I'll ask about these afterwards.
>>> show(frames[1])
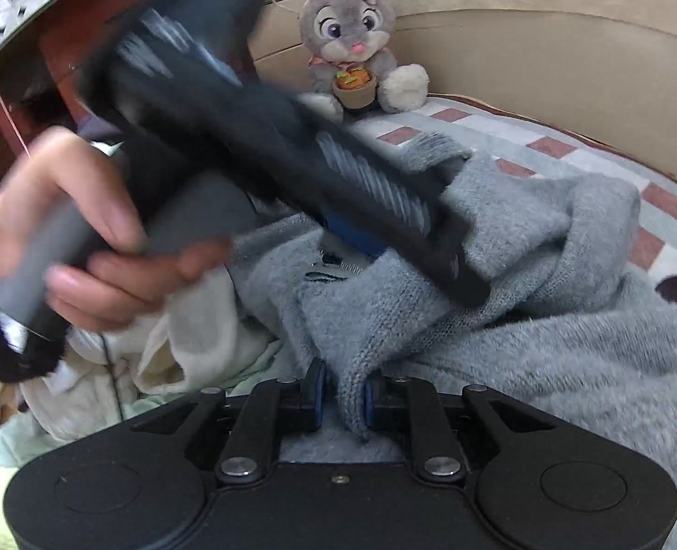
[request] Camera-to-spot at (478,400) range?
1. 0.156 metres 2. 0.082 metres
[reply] 2.
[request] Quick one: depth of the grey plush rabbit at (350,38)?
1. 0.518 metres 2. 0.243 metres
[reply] 1.
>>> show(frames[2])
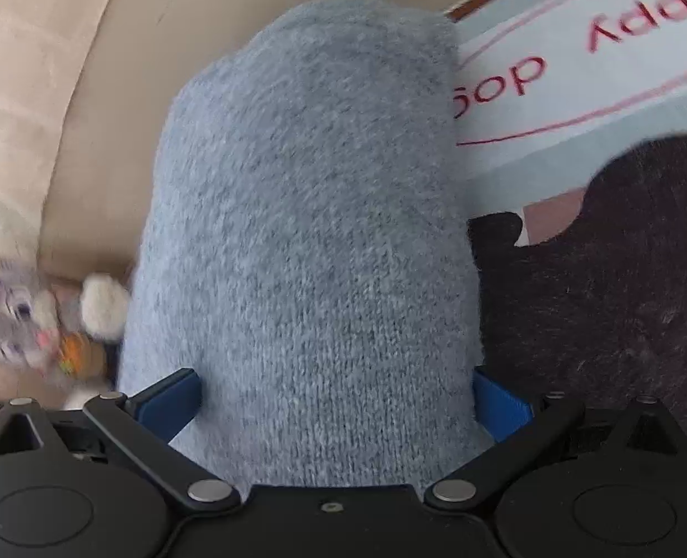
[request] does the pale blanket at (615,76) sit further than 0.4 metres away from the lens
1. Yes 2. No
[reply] 2.
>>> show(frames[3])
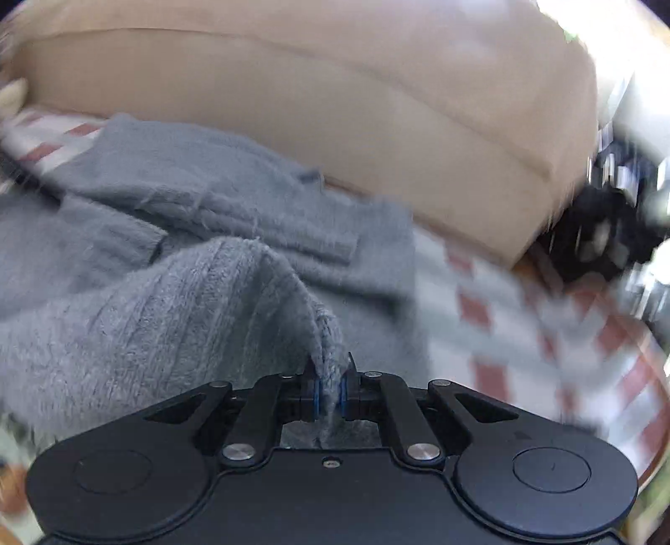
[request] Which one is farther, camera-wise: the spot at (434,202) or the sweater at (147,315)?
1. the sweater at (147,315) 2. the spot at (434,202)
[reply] 2.
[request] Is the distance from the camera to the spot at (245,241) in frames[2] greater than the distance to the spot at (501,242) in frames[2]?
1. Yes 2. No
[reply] 2.
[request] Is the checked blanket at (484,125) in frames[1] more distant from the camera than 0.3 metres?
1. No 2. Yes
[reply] 2.
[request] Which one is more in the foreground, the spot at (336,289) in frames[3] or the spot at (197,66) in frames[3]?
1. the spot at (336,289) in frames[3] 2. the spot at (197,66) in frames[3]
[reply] 1.
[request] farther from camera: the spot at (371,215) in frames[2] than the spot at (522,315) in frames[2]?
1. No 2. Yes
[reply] 1.
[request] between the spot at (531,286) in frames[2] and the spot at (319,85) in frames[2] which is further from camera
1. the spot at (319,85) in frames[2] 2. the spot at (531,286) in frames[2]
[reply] 2.
